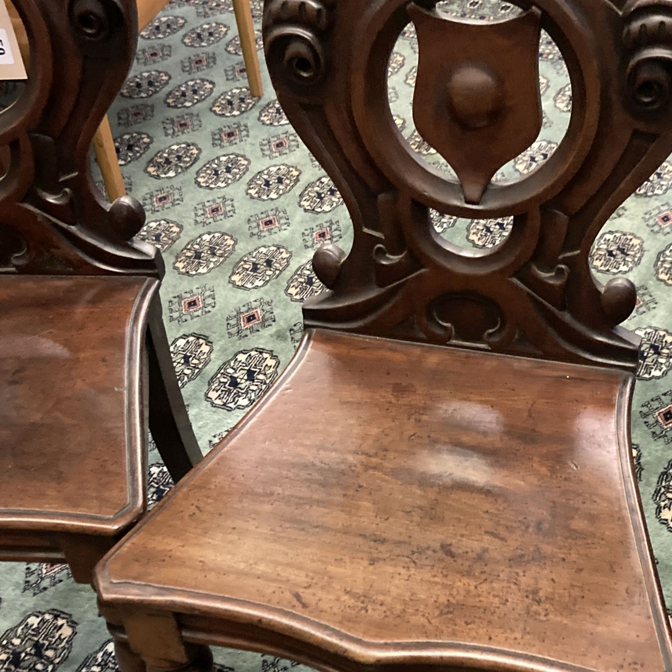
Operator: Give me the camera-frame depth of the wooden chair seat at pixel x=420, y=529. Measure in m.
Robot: 1.200 meters
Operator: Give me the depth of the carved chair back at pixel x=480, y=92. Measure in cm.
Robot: 119.4 centimeters
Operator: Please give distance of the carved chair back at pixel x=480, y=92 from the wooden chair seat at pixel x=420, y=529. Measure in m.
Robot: 0.424 meters
